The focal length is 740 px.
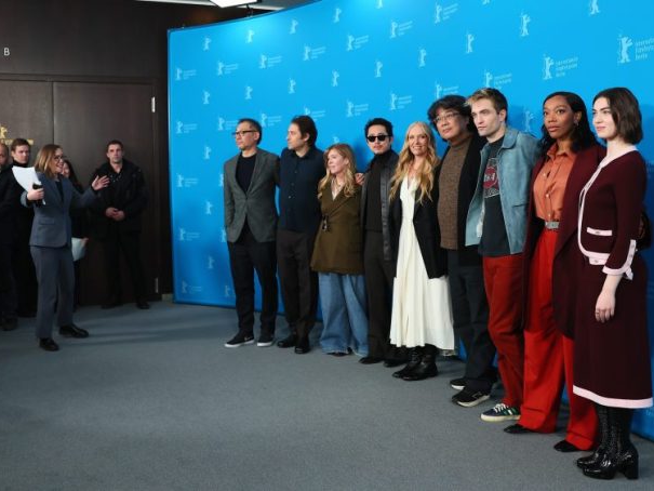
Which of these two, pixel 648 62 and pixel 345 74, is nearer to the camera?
pixel 648 62

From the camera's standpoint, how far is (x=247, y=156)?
534cm

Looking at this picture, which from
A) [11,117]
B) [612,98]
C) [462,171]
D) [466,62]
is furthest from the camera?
[11,117]

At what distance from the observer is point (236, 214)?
5320 mm

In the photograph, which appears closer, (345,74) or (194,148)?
(345,74)

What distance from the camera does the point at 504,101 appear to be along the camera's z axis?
3604mm

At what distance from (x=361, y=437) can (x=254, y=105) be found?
4.00 metres

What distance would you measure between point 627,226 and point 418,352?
2005 mm

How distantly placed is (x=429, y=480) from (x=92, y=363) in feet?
9.16

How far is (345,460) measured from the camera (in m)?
3.12

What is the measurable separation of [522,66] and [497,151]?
911 mm

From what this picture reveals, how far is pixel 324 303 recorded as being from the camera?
511 cm

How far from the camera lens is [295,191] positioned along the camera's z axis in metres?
5.06

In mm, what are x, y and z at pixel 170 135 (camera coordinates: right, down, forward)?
(-1542, -1079, 7246)

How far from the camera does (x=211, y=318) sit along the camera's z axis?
6.53m

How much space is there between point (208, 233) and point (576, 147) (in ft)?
15.0

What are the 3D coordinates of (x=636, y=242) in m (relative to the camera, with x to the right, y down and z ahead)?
(1.17, -0.01, 2.80)

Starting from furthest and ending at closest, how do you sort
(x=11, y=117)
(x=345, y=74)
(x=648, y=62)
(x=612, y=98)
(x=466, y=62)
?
1. (x=11, y=117)
2. (x=345, y=74)
3. (x=466, y=62)
4. (x=648, y=62)
5. (x=612, y=98)

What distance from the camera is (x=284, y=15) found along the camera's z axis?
6367 millimetres

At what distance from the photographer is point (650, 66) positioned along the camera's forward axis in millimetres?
3303

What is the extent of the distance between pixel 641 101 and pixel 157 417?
2769 mm

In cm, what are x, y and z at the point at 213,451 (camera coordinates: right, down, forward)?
(-50, 90, 324)

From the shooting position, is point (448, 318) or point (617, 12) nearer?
point (617, 12)
